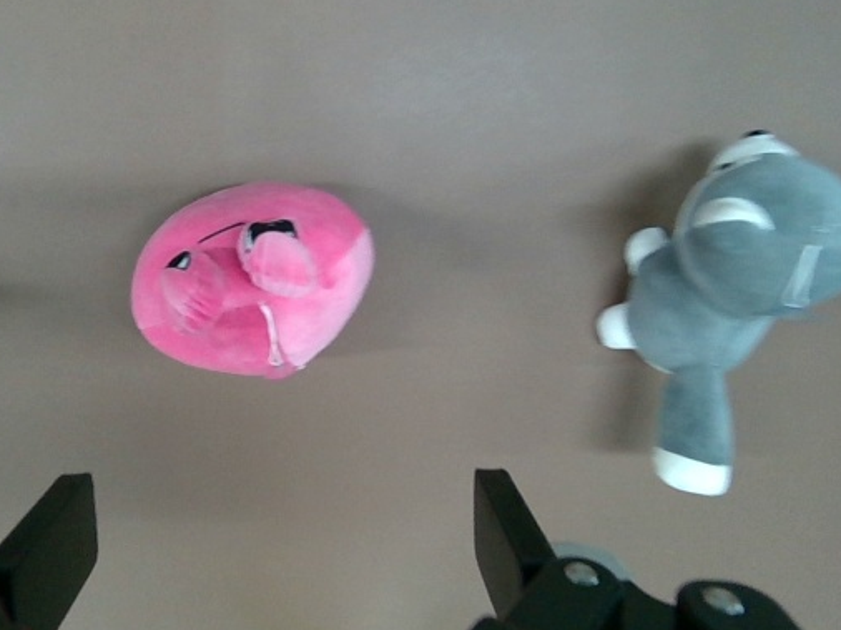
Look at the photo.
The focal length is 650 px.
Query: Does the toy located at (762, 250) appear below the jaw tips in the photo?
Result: No.
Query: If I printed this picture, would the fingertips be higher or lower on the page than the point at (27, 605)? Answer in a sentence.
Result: In the picture, the fingertips appear higher than the point at (27, 605).
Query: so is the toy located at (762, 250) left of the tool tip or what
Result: no
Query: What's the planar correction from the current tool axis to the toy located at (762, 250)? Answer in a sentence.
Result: To center the toy located at (762, 250) on the tool axis, the gripper moves 296 mm to the right and 29 mm up.
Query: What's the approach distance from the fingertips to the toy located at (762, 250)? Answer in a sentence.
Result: To be level with the toy located at (762, 250), the gripper must still advance 254 mm.
